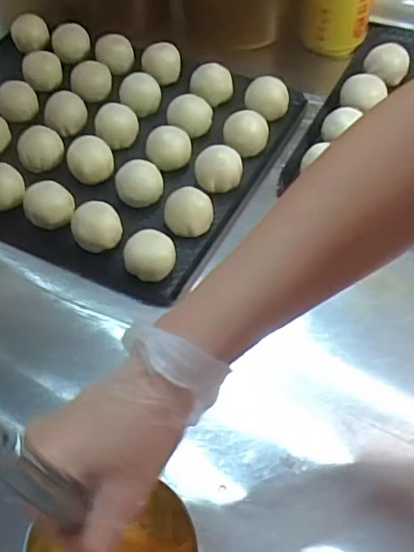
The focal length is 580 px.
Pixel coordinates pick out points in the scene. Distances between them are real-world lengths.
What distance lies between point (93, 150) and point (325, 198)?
1.347 ft

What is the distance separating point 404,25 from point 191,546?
0.778m

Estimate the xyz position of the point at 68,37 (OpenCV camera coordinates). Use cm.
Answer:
(-19.8, -33.9, 83.7)

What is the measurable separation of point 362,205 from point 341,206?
0.011 metres

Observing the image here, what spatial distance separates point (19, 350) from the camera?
55.7 cm

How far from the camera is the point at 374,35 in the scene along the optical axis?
82.8 cm

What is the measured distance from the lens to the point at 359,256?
0.309 metres

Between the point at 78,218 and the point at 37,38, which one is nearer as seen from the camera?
the point at 78,218

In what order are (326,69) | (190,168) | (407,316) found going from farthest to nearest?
1. (326,69)
2. (190,168)
3. (407,316)

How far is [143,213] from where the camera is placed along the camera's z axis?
25.31 inches

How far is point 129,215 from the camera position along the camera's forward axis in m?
0.637

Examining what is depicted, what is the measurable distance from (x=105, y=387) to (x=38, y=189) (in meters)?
0.388

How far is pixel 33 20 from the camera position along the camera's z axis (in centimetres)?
84.4

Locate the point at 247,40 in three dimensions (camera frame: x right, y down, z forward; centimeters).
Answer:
(5.6, -33.4, 85.2)

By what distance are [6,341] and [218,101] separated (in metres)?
0.408

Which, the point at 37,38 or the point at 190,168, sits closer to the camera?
the point at 190,168

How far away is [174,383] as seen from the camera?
279 mm

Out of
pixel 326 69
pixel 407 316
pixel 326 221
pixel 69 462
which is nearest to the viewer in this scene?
pixel 69 462

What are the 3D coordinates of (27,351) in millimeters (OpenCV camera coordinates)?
(-176, 74, 555)

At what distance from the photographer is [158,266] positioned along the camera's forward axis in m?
0.569

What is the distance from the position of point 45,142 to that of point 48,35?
10.80 inches

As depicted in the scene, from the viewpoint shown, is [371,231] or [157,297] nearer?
[371,231]

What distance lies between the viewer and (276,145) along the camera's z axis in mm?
698
